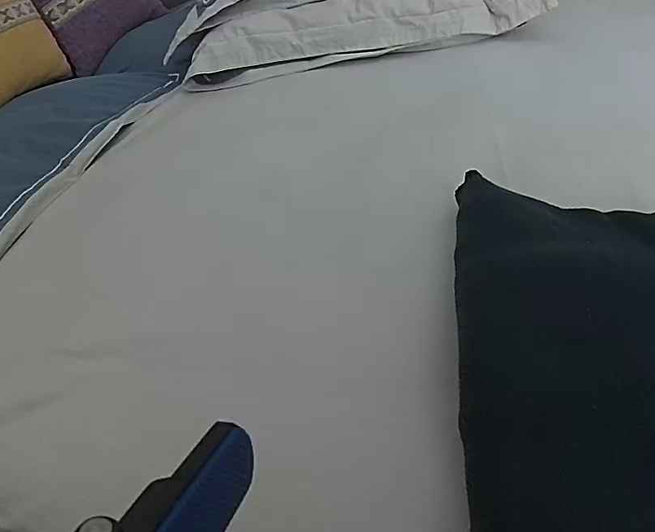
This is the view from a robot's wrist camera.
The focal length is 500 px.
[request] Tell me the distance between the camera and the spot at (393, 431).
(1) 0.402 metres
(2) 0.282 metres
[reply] 2
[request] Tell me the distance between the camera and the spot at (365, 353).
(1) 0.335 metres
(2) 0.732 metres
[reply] 1
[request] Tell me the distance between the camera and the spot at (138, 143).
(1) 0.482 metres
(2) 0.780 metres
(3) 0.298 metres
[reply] 2
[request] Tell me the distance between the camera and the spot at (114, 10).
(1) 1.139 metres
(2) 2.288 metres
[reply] 1
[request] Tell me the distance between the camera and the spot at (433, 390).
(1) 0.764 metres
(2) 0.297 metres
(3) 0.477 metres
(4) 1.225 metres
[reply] 2
